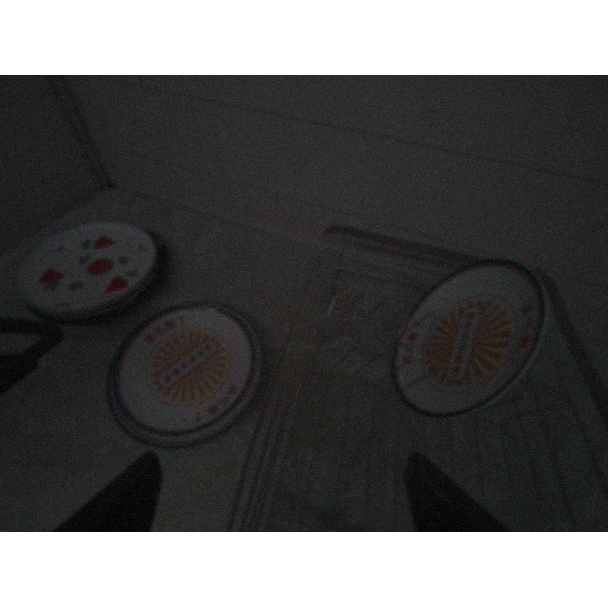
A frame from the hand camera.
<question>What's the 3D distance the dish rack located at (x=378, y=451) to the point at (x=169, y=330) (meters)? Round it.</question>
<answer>0.32 metres</answer>
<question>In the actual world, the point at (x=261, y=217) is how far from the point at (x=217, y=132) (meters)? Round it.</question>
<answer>0.16 metres</answer>
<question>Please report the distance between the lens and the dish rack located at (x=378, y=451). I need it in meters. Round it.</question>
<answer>0.31 metres</answer>
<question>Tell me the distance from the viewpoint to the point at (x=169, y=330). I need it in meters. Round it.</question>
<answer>0.36 metres</answer>
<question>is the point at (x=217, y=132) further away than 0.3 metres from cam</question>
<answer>Yes</answer>
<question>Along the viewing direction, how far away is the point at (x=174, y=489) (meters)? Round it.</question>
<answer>0.26 metres</answer>
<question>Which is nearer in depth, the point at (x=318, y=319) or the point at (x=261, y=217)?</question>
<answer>The point at (x=318, y=319)</answer>
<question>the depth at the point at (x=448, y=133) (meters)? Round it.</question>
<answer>0.39 metres</answer>
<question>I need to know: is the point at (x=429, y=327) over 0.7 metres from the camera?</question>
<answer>No</answer>
